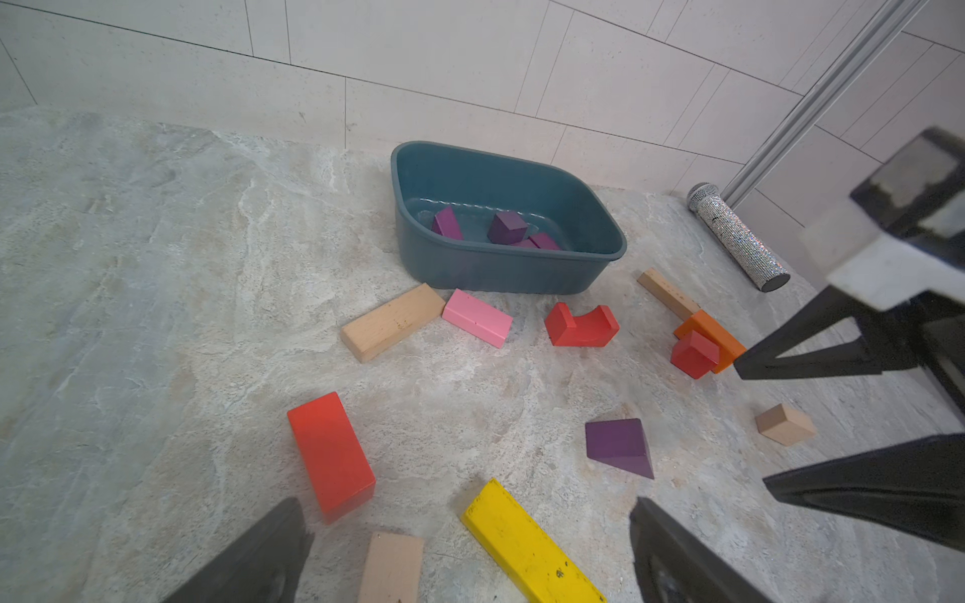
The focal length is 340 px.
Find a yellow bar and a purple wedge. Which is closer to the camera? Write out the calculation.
Yellow bar: at (526, 543), depth: about 20.4 cm
Purple wedge: at (619, 445), depth: about 26.8 cm
Comparison: 20.4 < 26.8
Closer: yellow bar
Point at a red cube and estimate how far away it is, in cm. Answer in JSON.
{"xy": [694, 353], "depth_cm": 35.0}
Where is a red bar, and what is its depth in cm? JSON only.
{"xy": [330, 453], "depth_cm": 19.8}
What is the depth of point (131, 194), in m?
0.30
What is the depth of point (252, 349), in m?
0.24
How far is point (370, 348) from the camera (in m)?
0.25
